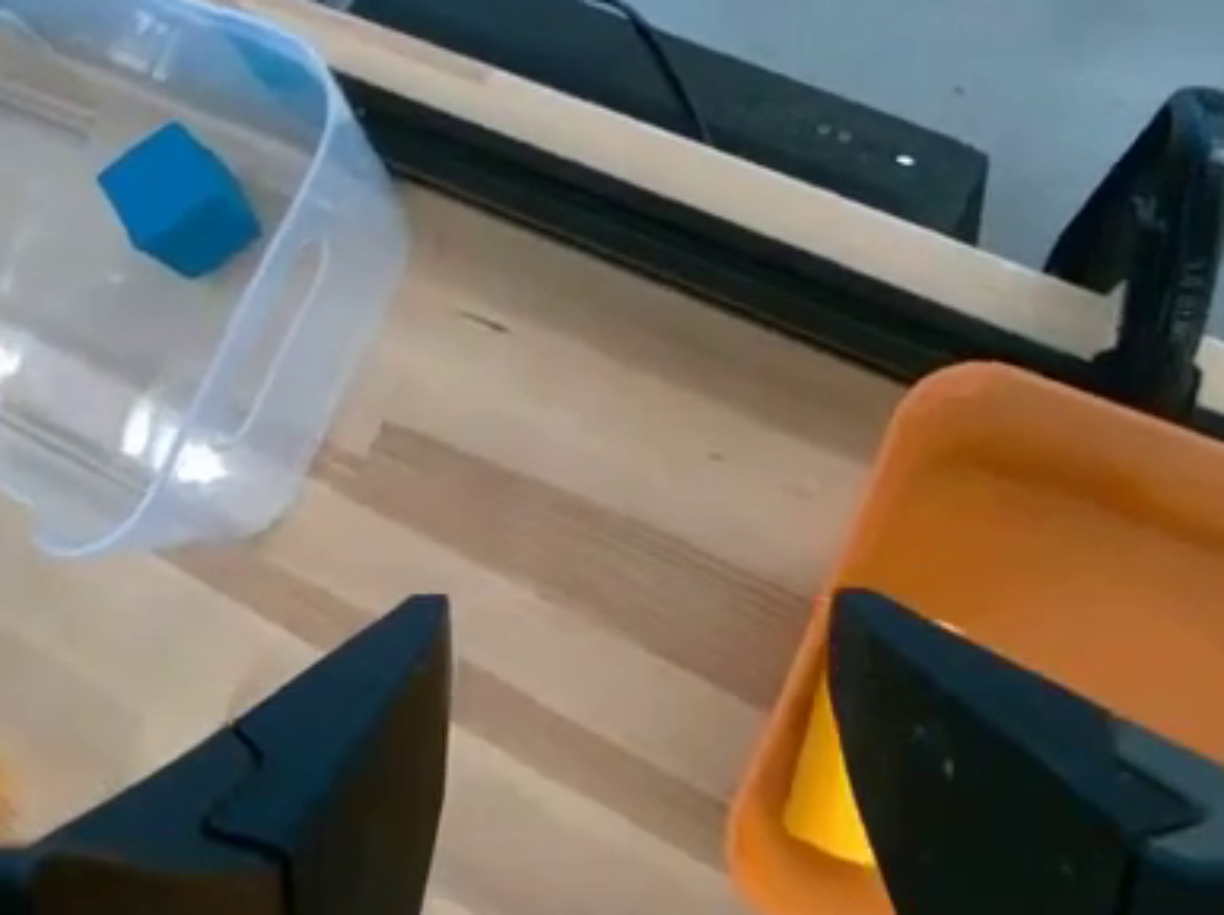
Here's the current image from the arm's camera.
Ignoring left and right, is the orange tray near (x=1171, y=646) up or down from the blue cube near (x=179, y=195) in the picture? down
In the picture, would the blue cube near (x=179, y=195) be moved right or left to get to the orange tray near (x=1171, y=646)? right
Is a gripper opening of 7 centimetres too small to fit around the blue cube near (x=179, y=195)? no
